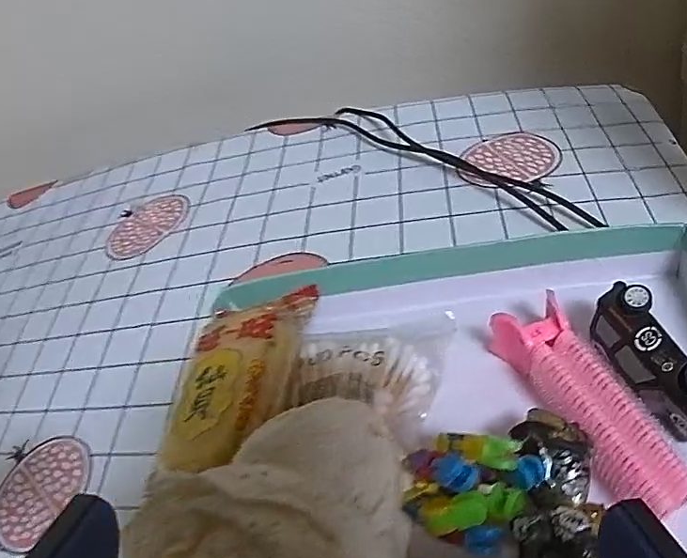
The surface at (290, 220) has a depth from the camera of 36cm.
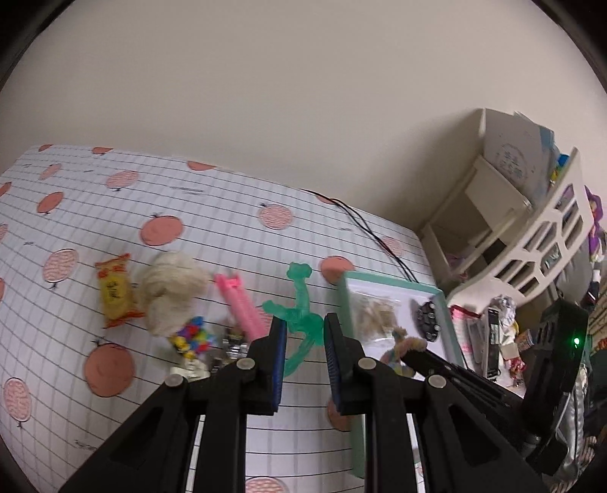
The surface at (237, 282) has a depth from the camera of 27cm.
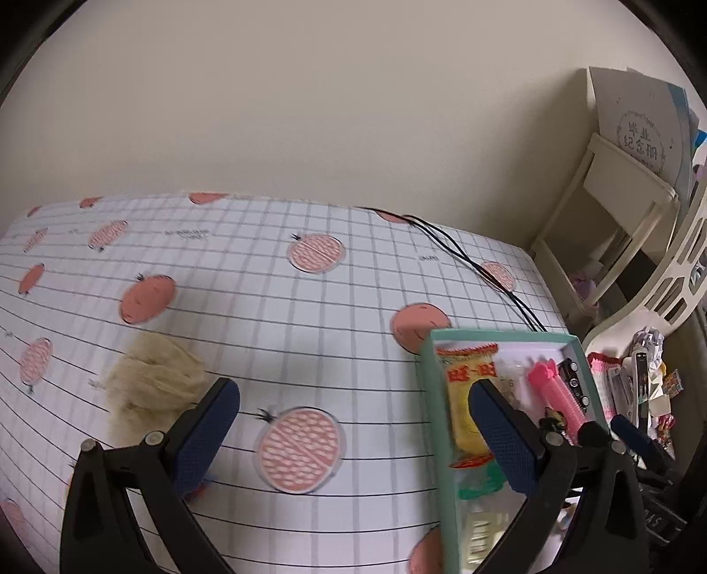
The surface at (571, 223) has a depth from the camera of 42cm.
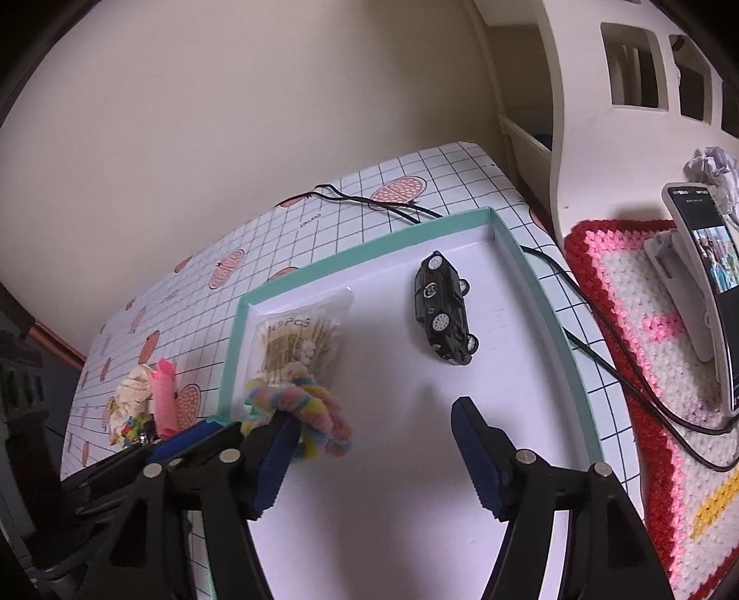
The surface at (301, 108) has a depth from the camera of 32cm.
